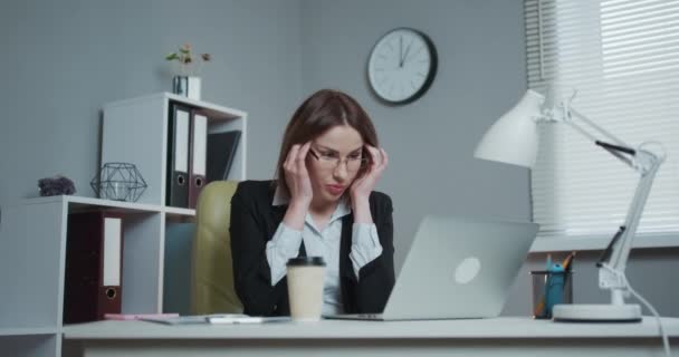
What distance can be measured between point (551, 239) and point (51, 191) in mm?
1926

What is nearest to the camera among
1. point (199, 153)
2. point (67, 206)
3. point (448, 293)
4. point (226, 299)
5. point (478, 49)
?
point (448, 293)

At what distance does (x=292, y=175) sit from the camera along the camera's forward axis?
5.63 feet

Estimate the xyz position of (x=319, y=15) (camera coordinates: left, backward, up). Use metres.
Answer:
(0.11, -3.88, 0.88)

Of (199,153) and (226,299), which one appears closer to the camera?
(226,299)

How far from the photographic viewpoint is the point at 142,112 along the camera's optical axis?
2641 millimetres

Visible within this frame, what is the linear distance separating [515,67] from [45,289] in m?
2.15

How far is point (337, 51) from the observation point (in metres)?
3.78

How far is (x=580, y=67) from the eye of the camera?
3.08 metres

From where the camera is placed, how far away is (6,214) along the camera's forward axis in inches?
89.5

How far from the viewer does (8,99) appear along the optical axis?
2422mm

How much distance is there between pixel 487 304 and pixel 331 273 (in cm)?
63

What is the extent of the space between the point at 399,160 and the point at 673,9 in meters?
1.35

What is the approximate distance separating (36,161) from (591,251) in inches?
84.6

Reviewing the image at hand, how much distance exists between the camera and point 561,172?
10.1ft

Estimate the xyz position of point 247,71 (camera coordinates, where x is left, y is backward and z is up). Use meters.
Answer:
(0.45, -3.54, 0.52)

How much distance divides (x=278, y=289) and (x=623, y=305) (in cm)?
80

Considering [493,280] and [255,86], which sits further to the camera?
[255,86]

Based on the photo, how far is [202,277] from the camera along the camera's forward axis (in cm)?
179

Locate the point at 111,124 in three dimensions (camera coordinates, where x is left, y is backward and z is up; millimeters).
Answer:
(858, -2701, 203)

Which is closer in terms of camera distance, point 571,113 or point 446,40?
point 571,113

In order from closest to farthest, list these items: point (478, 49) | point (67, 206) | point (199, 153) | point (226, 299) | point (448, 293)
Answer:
1. point (448, 293)
2. point (226, 299)
3. point (67, 206)
4. point (199, 153)
5. point (478, 49)

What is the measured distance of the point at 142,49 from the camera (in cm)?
295
